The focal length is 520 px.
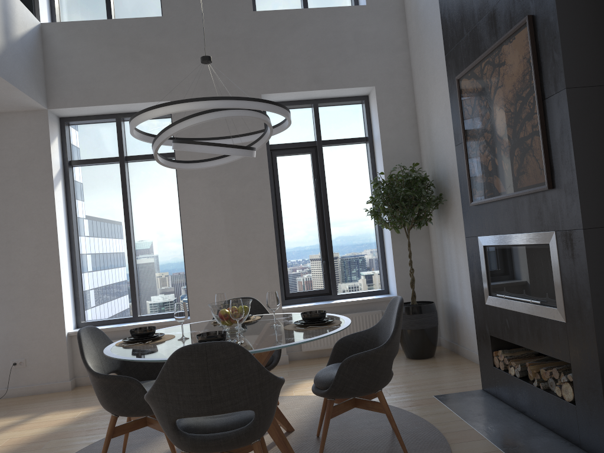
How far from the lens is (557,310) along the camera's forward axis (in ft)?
9.76

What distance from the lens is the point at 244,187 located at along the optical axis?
5.78 meters

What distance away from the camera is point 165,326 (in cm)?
577

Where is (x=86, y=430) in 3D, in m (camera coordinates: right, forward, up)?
(-1.68, 4.07, -1.59)

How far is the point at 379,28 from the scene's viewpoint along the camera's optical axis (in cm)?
601

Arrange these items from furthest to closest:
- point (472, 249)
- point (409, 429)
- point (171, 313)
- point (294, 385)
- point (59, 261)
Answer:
point (171, 313) > point (59, 261) > point (294, 385) > point (472, 249) > point (409, 429)

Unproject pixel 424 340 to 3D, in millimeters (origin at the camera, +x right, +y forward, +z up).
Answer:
(1236, 5257, -1141)

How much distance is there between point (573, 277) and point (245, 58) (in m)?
4.28

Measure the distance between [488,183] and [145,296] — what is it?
4.10m

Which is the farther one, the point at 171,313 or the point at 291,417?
the point at 171,313

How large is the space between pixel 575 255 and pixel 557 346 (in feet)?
1.96

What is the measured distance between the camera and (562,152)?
110 inches

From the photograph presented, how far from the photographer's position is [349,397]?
3.02 metres

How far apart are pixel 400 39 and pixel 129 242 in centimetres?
388

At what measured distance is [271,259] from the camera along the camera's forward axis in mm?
5763

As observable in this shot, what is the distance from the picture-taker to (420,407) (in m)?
3.83

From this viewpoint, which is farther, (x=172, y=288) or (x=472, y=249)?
(x=172, y=288)

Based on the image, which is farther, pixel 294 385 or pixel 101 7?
pixel 101 7

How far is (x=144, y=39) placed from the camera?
5755 millimetres

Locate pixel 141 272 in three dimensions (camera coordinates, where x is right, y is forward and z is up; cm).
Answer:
(-187, 608, -53)

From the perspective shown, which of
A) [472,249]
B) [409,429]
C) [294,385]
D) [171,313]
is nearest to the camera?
[409,429]

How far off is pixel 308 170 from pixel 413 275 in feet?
5.98

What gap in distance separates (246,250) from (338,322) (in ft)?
8.84
